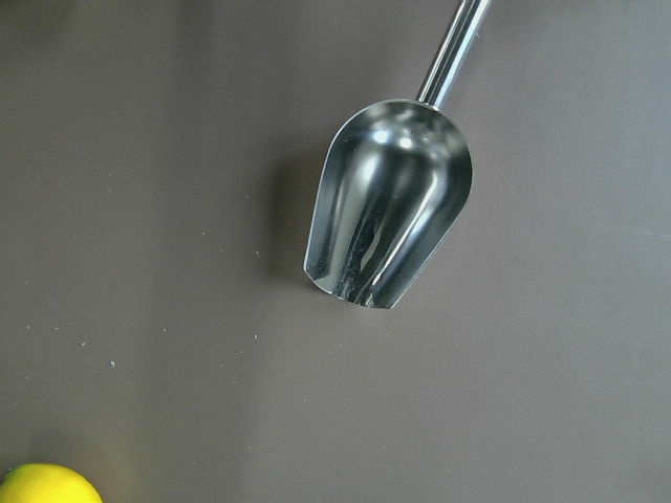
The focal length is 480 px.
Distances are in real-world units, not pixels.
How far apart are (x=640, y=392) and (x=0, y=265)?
1.625 feet

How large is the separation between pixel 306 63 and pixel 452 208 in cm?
15.0

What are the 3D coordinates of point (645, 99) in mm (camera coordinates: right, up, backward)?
(222, 109, -348)

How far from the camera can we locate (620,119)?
350 millimetres

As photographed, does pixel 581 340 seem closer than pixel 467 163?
No

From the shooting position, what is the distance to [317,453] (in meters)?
0.37

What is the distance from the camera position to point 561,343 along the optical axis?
0.36m

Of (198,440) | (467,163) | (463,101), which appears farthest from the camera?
(198,440)

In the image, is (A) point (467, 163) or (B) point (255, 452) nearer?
(A) point (467, 163)

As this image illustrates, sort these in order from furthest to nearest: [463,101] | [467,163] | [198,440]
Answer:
[198,440] → [463,101] → [467,163]

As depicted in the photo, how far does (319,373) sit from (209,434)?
0.10m

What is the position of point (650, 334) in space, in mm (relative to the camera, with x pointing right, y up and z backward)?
(233, -63, -358)

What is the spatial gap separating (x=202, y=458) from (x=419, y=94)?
313mm

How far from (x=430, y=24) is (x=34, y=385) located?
407 millimetres

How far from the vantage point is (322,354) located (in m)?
0.37

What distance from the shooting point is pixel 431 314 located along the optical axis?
36.3 centimetres

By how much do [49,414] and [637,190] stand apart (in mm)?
477

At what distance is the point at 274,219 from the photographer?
36.3 cm

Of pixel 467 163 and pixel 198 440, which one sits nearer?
pixel 467 163

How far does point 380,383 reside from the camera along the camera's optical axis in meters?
0.37

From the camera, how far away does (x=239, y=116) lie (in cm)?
35.9

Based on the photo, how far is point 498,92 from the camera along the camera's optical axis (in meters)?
0.35

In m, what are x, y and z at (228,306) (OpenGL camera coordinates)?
(-0.083, -0.043, -0.368)
